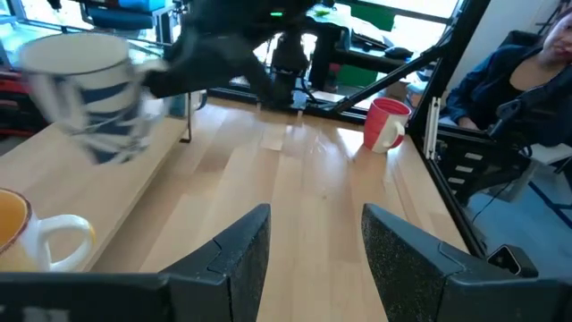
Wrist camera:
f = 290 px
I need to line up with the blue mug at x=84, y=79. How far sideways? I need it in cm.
From here, 16.4 cm to the left.
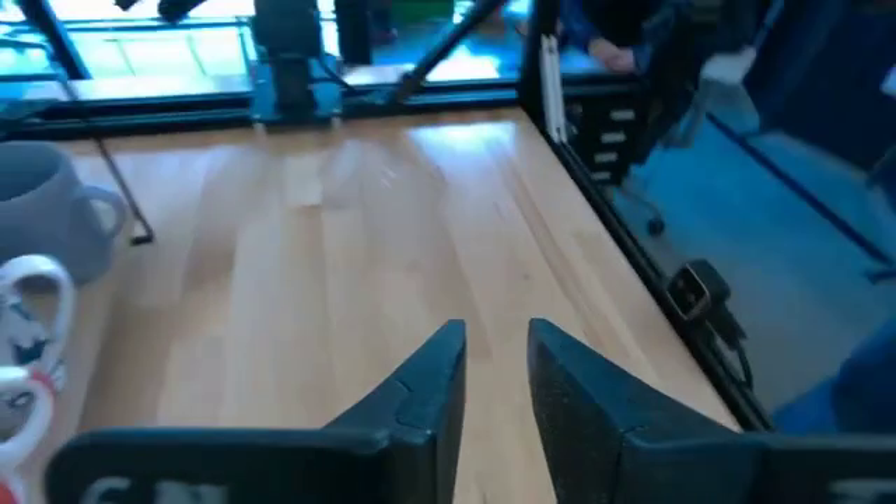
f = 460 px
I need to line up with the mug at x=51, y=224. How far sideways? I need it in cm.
From here, 31.4 cm to the left.
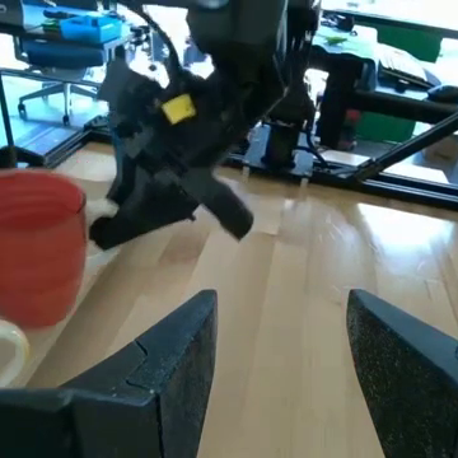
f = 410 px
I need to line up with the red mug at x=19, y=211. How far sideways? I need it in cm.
From here, 18.9 cm to the left.
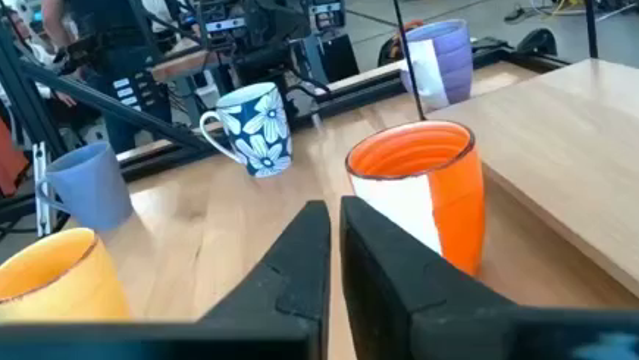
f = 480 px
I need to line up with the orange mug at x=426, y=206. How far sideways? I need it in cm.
From here, 7.9 cm to the right.
